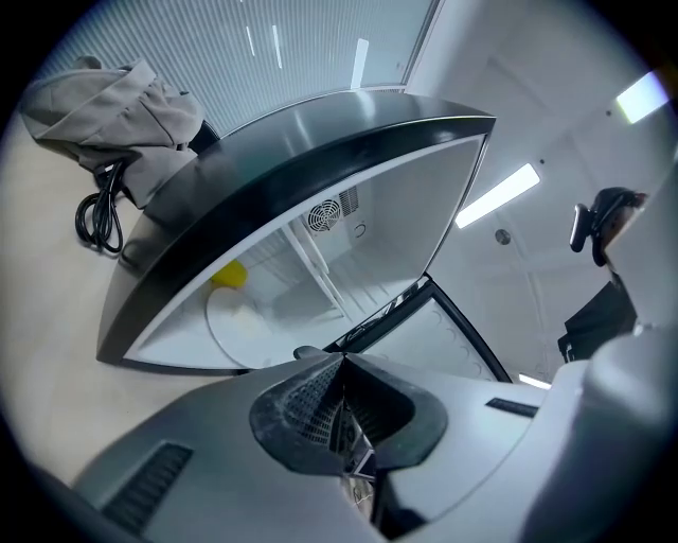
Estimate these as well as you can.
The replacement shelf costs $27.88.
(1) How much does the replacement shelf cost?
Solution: $27.88
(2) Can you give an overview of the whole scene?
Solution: A gripper at the bottom of the view points toward an open, dark-framed appliance with a white interior and a small round vent. Grey fabric and a coiled black cable are at the upper left, beside a ribbed translucent panel. Bright ceiling lights and part of a person are visible on the right.
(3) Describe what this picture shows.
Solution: A wide-angle view past a gripper shows an open fridge-like appliance with a white interior holding a yellow object and a round white item.
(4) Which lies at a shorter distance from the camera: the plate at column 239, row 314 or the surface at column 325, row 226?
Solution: plate at column 239, row 314
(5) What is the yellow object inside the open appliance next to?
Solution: A round white plate-like object
